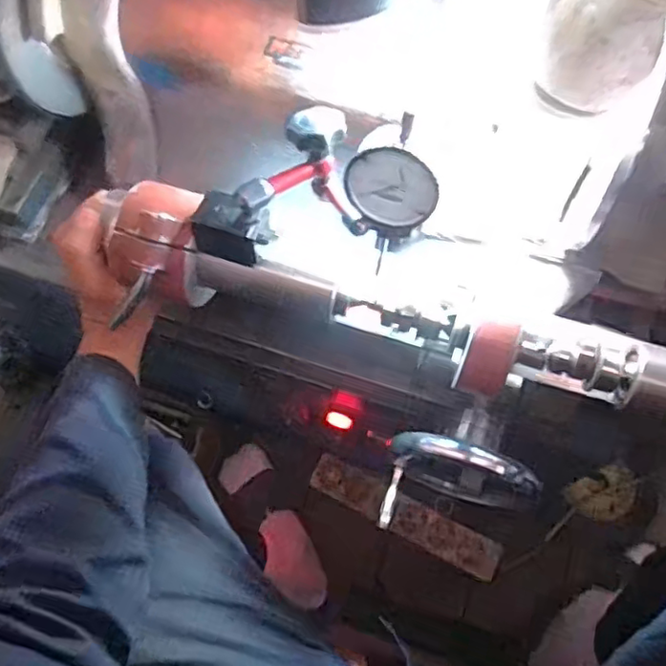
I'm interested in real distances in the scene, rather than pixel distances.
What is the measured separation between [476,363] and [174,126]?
0.373 metres

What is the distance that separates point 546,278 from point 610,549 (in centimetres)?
50.7

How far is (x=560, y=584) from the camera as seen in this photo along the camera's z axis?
0.883 meters

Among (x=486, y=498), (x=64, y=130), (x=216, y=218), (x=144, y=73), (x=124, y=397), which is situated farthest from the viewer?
(x=64, y=130)

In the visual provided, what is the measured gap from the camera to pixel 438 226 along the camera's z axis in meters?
0.575

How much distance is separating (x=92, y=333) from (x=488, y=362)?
0.303 m

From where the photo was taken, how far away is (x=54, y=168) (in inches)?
27.06

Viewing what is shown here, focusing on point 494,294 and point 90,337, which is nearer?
point 90,337

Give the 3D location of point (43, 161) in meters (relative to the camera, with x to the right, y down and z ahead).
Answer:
(-0.315, -0.186, 0.672)

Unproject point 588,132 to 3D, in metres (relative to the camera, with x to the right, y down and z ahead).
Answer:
(0.208, -0.164, 0.504)

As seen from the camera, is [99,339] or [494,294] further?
[494,294]

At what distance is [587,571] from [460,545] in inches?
7.11

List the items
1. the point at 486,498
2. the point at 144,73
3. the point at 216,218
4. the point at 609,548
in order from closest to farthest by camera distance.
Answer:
the point at 216,218
the point at 144,73
the point at 486,498
the point at 609,548

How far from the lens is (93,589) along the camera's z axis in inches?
15.99

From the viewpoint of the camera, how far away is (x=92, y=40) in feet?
1.693

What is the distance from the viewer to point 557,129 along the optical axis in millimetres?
509

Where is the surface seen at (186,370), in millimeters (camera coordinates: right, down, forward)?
(-187, 48, 792)

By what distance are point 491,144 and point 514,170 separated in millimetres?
30

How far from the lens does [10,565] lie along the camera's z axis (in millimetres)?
399

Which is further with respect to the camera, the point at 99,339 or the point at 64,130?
the point at 64,130

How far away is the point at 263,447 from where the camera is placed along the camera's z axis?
910 millimetres

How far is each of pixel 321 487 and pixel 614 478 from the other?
1.391ft

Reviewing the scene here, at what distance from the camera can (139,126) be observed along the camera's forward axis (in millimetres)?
607
